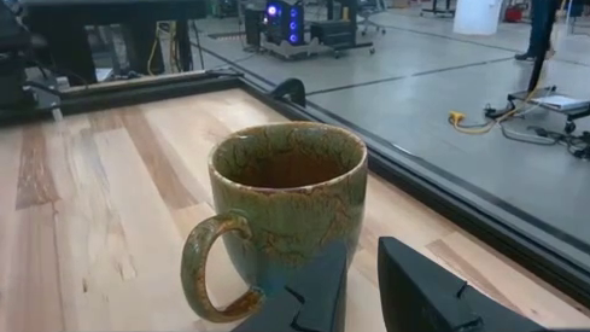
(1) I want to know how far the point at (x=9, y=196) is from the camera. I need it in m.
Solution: About 0.438 m from the camera.
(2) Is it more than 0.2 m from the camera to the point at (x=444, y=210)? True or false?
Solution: True
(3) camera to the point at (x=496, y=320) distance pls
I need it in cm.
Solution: I'd say 5.8 cm.
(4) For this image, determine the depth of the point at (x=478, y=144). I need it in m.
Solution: Approximately 2.738 m.
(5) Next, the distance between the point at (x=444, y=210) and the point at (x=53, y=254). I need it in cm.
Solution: It comes to 36.0 cm.
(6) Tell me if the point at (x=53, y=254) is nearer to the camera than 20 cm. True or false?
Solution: False
